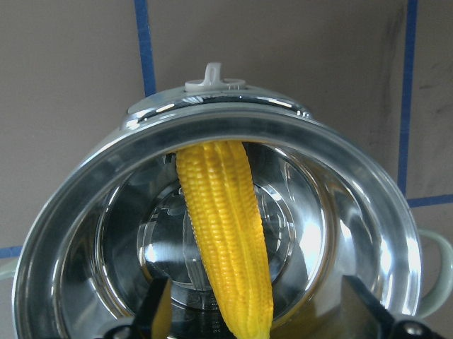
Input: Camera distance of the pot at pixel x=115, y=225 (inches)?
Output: around 9.8 in
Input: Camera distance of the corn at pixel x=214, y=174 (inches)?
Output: around 8.3 in
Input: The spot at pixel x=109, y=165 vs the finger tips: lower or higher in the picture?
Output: higher
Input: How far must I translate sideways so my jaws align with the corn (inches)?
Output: 0.8 in left
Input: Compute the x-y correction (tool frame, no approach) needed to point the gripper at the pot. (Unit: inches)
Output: 3.9 in left and 0.3 in up
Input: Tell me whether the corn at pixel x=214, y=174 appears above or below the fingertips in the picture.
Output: above
